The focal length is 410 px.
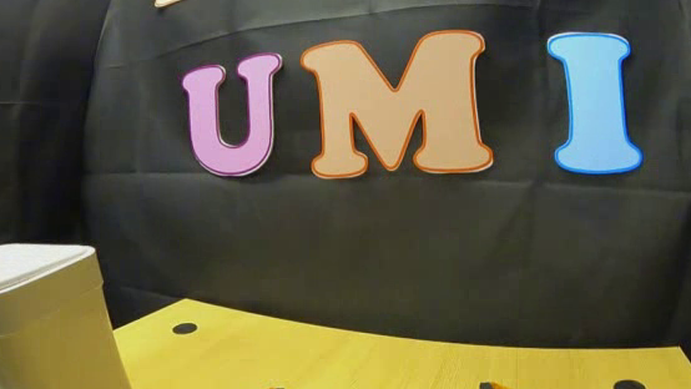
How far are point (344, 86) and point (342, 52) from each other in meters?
0.09

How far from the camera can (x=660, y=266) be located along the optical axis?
583 mm

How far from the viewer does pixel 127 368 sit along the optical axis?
550 mm

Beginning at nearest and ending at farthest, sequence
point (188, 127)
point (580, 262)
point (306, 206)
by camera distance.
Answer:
1. point (580, 262)
2. point (306, 206)
3. point (188, 127)

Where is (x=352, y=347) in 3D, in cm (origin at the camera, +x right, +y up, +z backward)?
(1.0, -28.9, -64.7)

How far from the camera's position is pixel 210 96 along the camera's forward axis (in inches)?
37.09

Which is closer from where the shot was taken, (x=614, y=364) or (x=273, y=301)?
(x=614, y=364)

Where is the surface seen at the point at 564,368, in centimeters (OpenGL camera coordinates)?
(33.4, -29.0, -50.9)

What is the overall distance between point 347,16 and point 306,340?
0.74 m

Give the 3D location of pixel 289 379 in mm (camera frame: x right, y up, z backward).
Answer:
(-85, -302, -541)

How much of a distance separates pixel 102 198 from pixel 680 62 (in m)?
1.51

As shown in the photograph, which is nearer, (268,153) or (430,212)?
(430,212)

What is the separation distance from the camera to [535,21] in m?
0.66

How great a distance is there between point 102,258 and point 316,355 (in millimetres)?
888

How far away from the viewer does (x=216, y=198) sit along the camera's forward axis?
0.94 metres

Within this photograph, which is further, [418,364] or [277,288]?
[277,288]

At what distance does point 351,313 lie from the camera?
0.82 metres

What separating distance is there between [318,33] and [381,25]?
0.14m

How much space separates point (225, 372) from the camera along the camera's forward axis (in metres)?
0.56

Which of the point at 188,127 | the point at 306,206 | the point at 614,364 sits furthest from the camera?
the point at 188,127

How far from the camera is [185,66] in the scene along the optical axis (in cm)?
97.8

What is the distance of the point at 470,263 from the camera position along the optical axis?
72.5 cm

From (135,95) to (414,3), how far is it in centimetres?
80.4
